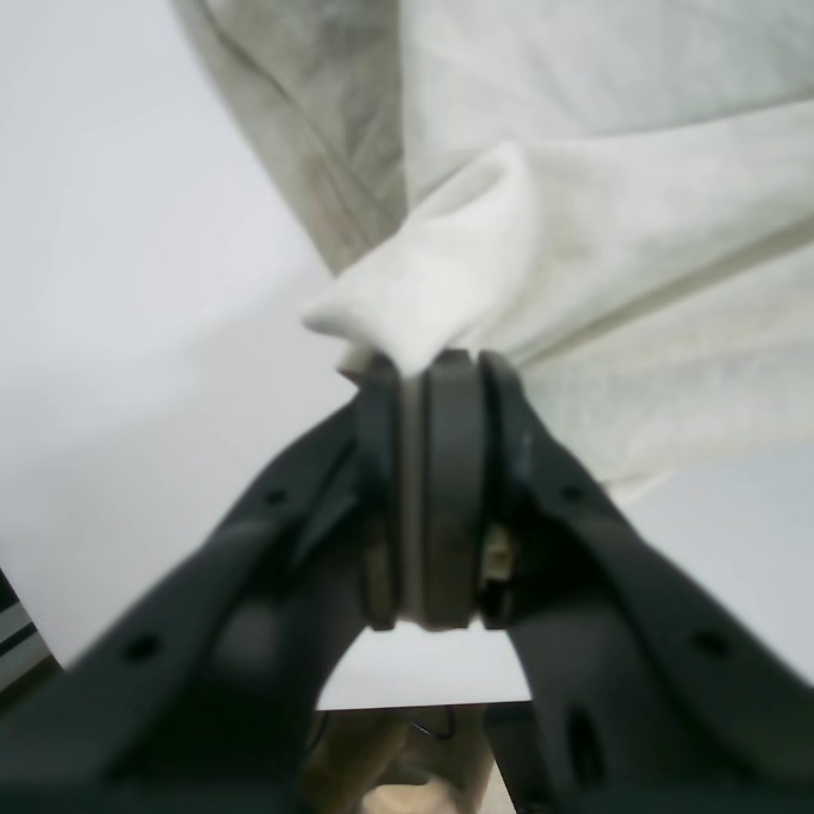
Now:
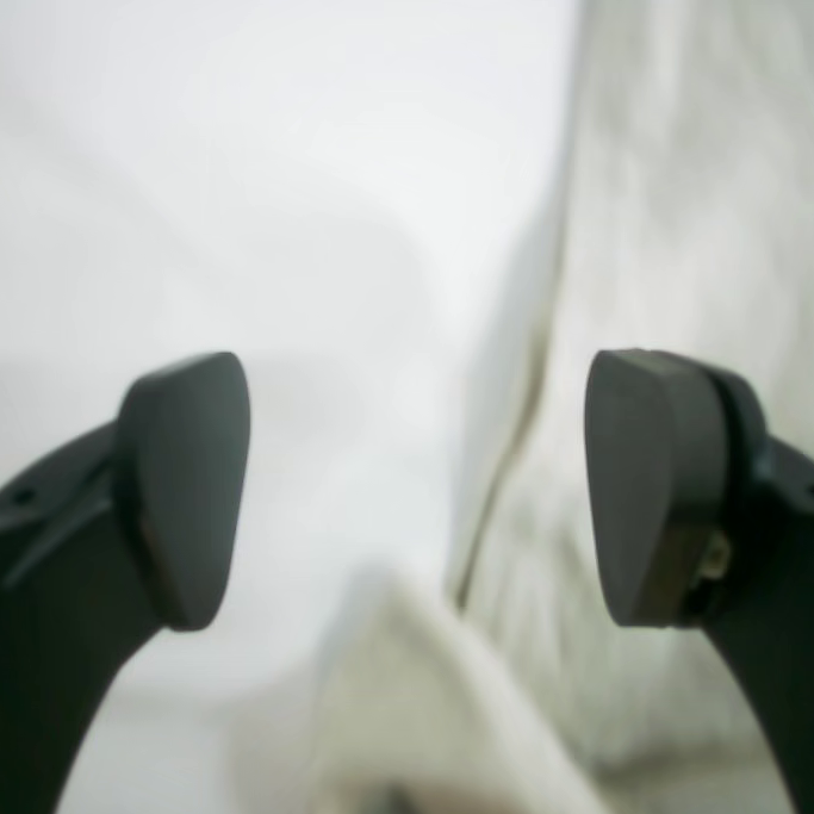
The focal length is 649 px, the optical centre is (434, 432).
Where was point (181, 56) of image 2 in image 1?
out of view
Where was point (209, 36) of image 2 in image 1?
out of view
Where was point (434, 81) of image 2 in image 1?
out of view
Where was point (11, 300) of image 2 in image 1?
out of view
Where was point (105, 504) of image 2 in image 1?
on the gripper
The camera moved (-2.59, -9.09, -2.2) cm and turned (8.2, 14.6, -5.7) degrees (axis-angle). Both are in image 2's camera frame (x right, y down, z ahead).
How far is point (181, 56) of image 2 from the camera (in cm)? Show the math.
Match in image 1: out of view, so can't triangulate
Estimated depth: about 18.8 cm
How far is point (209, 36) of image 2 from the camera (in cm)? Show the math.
Match in image 1: out of view, so can't triangulate
Estimated depth: about 18.5 cm
